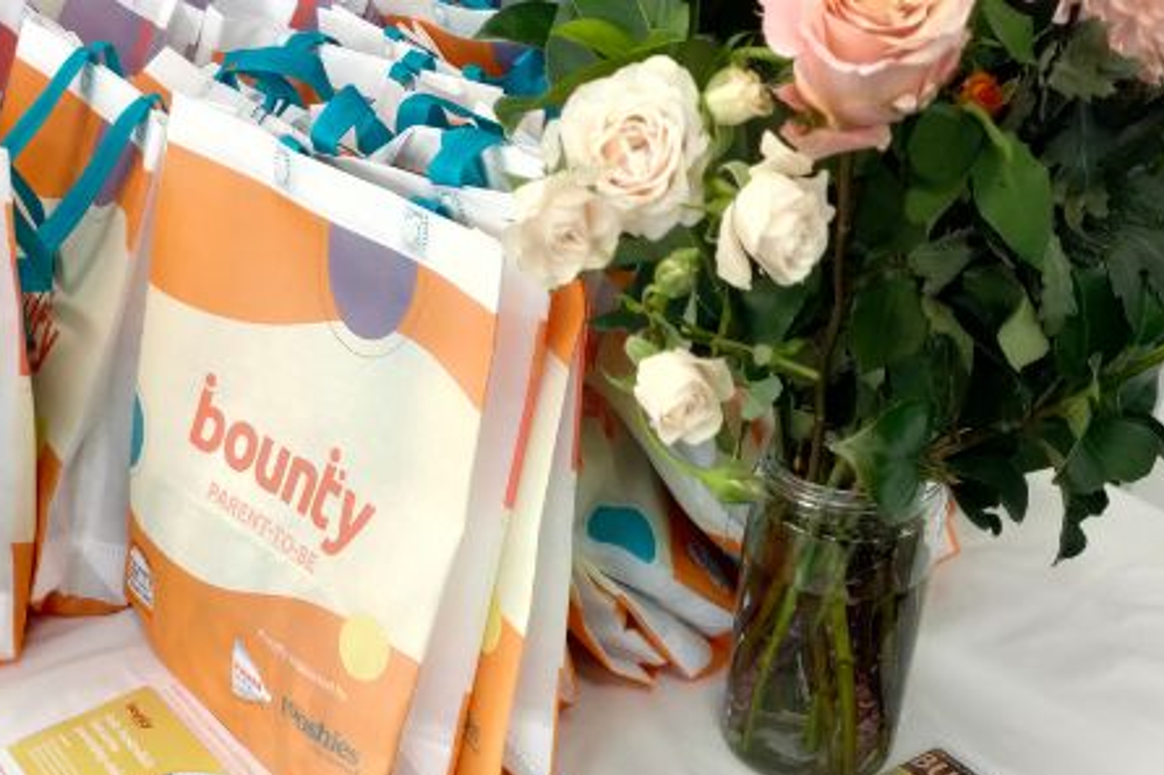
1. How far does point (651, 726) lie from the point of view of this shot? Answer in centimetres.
Roughly 119 centimeters.
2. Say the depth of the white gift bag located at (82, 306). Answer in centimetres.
About 120 centimeters.
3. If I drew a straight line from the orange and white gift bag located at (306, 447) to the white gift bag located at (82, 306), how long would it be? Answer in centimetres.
Best guess: 19 centimeters.
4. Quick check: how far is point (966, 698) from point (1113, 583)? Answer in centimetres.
My estimate is 17 centimeters.
